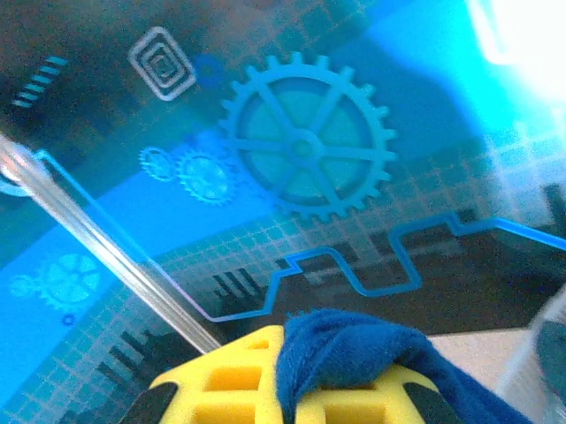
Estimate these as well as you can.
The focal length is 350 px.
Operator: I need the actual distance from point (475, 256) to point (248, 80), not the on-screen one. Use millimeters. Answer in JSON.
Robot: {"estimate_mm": 460}
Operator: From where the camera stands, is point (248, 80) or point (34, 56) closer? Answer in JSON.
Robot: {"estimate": "point (248, 80)"}
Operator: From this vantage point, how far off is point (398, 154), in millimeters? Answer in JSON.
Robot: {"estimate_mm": 504}
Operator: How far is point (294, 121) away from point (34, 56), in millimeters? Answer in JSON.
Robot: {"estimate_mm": 472}
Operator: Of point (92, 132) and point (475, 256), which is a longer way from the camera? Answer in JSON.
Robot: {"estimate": "point (92, 132)"}
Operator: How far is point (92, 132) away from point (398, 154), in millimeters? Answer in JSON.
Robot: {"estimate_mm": 565}
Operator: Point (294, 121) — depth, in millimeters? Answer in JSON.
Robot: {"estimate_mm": 526}
